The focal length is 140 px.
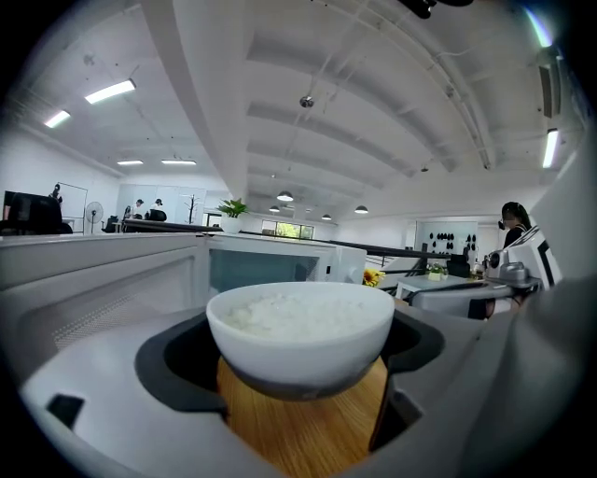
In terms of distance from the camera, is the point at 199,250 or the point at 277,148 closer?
the point at 199,250

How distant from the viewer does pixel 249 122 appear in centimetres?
260.3

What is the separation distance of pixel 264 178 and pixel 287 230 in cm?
225.9

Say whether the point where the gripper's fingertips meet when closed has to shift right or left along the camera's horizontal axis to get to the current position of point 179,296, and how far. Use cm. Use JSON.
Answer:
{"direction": "left", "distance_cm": 21.3}

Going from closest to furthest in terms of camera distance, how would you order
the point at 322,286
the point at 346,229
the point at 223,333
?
1. the point at 223,333
2. the point at 322,286
3. the point at 346,229

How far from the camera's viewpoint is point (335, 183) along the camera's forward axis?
490.6cm

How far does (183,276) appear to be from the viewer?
0.658 feet

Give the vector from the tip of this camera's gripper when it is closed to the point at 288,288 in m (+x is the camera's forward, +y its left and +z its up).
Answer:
(0.006, 0.017, 0.011)

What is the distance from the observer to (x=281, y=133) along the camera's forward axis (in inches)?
118.30

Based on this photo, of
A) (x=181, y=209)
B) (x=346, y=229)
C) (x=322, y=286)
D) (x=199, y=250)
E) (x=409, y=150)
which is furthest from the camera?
(x=346, y=229)

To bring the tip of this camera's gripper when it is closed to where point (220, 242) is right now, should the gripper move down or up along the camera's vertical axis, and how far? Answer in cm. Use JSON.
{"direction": "up", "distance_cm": 4.8}

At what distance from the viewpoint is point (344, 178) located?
180.58 inches

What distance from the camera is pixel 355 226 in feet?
19.023

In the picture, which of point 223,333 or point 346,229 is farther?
point 346,229

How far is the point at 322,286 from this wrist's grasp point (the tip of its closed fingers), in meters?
0.019

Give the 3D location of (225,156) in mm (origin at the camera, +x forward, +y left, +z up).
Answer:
(2151, 1337, 1506)

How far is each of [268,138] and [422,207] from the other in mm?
5488

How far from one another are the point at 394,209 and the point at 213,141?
5723 mm

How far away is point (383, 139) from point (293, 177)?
3.053m

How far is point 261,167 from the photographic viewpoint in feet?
13.879

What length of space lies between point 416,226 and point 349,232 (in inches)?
113.70

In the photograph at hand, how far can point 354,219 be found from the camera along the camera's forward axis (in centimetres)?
582.2

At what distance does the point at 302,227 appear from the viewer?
6.008 meters

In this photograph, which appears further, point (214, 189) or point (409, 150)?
point (214, 189)

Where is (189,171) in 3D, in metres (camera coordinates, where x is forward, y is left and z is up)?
(3.483, 3.415, 2.138)

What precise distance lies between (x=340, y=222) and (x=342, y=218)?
191 millimetres

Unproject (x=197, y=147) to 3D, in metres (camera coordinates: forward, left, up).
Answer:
(2.678, 2.539, 2.287)
